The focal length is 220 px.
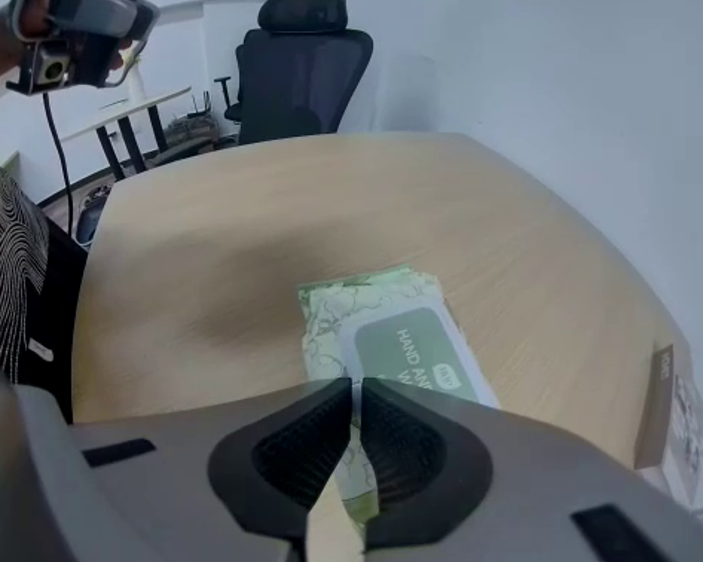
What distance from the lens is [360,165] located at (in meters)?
0.379

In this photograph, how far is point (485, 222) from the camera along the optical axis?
322mm

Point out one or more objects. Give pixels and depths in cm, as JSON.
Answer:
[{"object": "pack", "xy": [373, 323], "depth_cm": 12.6}]

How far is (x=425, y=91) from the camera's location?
0.721m

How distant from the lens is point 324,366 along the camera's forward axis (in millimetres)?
118

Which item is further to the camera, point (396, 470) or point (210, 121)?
point (210, 121)

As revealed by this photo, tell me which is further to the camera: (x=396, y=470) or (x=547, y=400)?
(x=547, y=400)

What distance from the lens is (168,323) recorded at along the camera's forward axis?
17.2 cm

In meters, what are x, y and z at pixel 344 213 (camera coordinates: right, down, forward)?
(-0.010, -0.089, 0.288)

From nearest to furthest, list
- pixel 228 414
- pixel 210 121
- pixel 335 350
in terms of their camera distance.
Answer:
pixel 228 414, pixel 335 350, pixel 210 121

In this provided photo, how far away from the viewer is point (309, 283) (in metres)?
0.217

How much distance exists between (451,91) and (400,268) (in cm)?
86.1

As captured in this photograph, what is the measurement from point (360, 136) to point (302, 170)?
23.4 cm

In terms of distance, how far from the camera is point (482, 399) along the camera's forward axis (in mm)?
111

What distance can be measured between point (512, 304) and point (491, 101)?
749 mm

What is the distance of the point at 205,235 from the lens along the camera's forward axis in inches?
9.37

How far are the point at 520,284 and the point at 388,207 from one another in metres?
0.211

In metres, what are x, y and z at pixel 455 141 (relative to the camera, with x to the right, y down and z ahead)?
(0.315, -0.424, 0.574)
